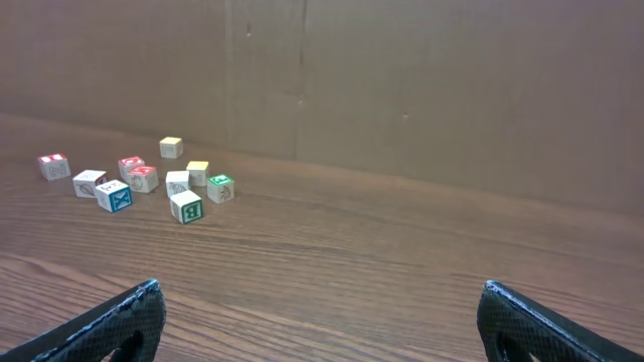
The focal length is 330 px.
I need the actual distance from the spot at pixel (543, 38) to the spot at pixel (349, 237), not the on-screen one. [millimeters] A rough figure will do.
415 mm or so.
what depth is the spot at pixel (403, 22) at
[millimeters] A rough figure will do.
Approximately 516 mm.
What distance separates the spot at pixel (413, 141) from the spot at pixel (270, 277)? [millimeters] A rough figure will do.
Straight line: 367 mm.
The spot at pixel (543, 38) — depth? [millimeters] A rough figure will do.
Somewhere near 482 mm.
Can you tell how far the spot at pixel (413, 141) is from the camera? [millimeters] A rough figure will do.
588 mm or so.
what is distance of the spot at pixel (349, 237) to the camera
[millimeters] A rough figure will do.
Estimated at 431 mm.
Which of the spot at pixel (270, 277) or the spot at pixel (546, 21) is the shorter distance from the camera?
Pretty sure it's the spot at pixel (270, 277).
